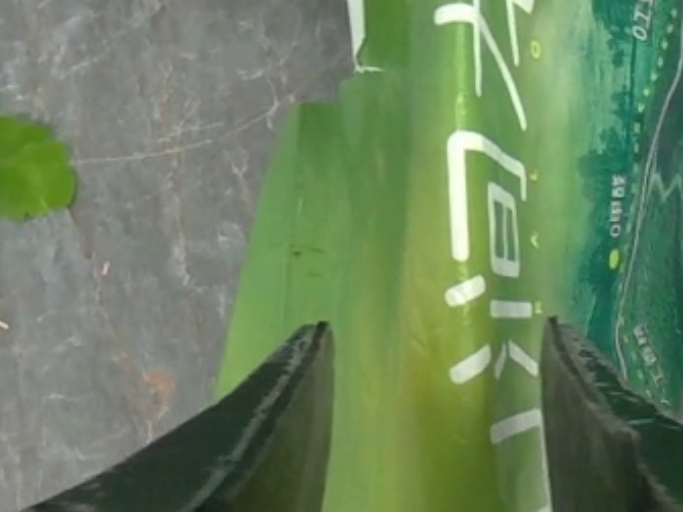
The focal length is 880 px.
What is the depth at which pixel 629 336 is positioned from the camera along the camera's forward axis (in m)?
0.22

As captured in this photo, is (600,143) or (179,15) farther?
(179,15)

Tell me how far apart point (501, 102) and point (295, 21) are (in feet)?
0.75

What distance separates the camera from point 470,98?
0.15 meters

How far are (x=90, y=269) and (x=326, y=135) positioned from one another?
242 millimetres

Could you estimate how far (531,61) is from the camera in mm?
182

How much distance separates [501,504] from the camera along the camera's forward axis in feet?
0.48

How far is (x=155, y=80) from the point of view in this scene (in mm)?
404

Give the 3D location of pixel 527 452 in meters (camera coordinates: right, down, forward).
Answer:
(0.034, 0.036, 0.158)

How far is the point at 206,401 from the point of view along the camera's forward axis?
40.3cm

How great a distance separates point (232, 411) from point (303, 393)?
1.3cm

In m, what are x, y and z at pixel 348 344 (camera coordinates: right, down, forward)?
(0.002, 0.019, 0.189)

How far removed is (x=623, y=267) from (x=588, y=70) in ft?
0.16

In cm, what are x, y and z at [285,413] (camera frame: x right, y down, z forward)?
(-0.6, 1.9, 10.6)

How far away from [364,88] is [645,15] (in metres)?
0.08

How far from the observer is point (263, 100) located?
38.5 cm

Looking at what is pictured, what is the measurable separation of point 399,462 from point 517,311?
0.119 ft

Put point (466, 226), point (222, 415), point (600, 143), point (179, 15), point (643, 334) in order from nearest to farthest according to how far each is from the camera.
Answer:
point (222, 415) → point (466, 226) → point (600, 143) → point (643, 334) → point (179, 15)

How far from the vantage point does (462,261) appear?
146 millimetres

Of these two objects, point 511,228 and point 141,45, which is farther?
point 141,45

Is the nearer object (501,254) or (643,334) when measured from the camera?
(501,254)

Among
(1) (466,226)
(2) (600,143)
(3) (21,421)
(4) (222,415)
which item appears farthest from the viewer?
(3) (21,421)

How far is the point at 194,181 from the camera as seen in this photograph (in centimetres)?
39.9
